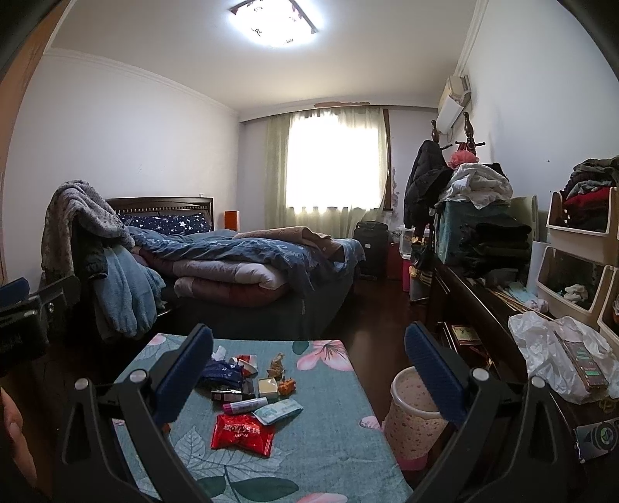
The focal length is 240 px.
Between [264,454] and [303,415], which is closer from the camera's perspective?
[264,454]

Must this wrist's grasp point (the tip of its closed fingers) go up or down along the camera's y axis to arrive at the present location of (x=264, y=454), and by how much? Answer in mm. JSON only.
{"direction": "down", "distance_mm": 273}

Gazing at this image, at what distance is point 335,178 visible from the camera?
326.5 cm

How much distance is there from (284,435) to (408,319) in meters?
1.840

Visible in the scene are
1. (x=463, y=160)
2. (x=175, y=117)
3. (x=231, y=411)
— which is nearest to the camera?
(x=231, y=411)

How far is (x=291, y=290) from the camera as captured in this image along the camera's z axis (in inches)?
36.71

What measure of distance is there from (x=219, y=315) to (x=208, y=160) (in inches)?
114.07

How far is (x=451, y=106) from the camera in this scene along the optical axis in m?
1.736

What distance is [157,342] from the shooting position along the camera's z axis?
22.31 inches

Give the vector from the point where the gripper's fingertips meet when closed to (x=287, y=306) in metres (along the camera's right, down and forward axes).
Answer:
(-0.090, 0.152, 0.757)

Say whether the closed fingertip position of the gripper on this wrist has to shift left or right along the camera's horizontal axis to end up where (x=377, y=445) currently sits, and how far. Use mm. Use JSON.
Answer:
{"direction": "right", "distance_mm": 110}

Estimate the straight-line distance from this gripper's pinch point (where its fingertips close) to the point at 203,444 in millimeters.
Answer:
361

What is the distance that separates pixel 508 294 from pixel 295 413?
0.754m

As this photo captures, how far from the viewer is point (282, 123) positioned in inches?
132.03

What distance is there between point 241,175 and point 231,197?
0.416m

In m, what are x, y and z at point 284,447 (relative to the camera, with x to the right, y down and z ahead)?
(-0.043, 0.311, 0.295)

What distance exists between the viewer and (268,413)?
350mm

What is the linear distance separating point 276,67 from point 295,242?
2468 mm

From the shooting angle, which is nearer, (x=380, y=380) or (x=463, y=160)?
(x=463, y=160)

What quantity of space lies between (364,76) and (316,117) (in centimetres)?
108.1

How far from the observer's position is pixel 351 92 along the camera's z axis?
273.2 cm

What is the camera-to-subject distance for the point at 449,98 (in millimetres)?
1641

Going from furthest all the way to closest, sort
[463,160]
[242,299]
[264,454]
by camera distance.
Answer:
[463,160]
[242,299]
[264,454]

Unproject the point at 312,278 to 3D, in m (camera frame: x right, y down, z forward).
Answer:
(0.010, 0.103, 1.122)

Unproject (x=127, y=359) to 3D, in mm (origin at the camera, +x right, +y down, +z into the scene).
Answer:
(-778, 435, 712)

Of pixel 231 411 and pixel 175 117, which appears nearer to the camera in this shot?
pixel 231 411

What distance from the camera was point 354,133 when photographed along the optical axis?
305.9cm
